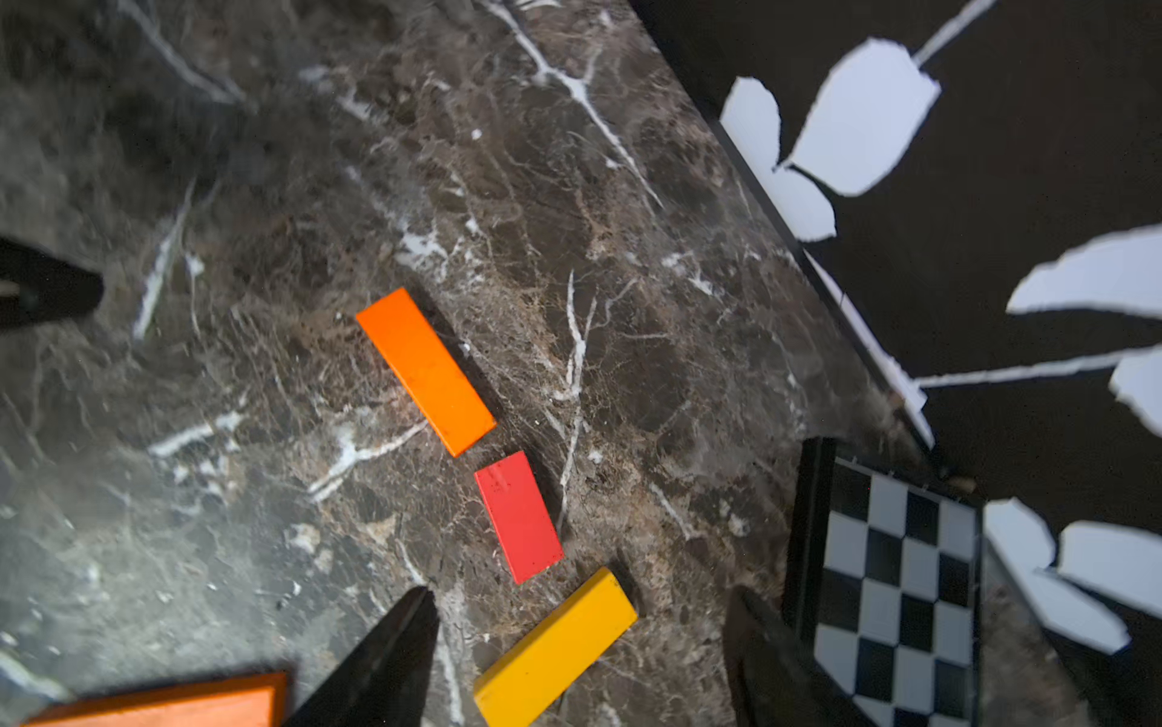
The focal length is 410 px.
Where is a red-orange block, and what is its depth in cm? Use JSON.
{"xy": [510, 493], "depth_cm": 22.5}
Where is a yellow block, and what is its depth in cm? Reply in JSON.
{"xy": [542, 664], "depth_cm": 21.6}
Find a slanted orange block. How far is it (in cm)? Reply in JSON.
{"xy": [393, 322], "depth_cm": 22.3}
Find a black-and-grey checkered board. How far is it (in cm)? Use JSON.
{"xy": [893, 632], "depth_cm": 26.3}
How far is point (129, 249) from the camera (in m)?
0.21
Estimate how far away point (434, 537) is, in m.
0.23
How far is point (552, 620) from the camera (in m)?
0.23
